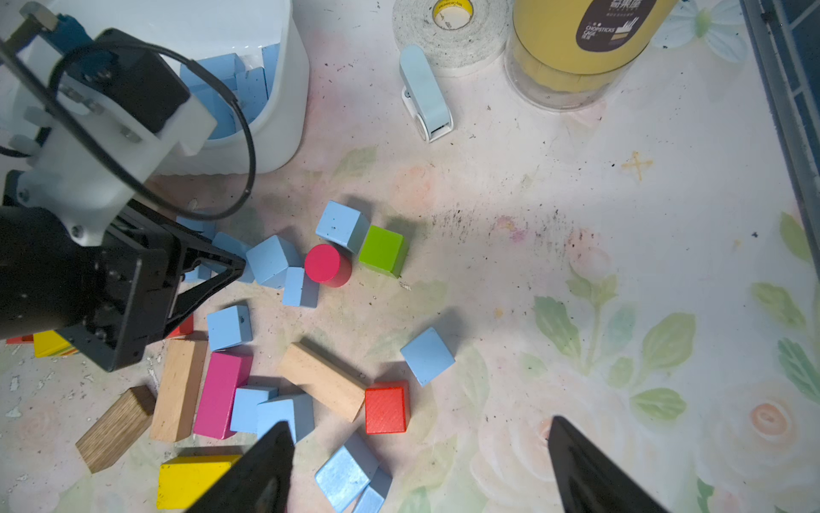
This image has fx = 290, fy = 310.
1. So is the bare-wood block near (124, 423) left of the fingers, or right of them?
left
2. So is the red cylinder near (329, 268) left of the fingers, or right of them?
left
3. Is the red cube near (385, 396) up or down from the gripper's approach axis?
down
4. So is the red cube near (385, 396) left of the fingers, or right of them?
left
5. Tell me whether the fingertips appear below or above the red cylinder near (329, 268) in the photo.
Below.
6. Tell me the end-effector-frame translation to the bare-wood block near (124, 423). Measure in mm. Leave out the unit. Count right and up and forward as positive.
-245, -129, 96
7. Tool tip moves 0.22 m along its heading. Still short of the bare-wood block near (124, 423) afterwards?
No.
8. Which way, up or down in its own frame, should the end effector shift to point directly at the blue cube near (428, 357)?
down
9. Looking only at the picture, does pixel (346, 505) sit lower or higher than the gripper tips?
Lower.
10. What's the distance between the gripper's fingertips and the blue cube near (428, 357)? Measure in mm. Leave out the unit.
119
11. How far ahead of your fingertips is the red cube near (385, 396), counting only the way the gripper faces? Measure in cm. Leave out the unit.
8.6
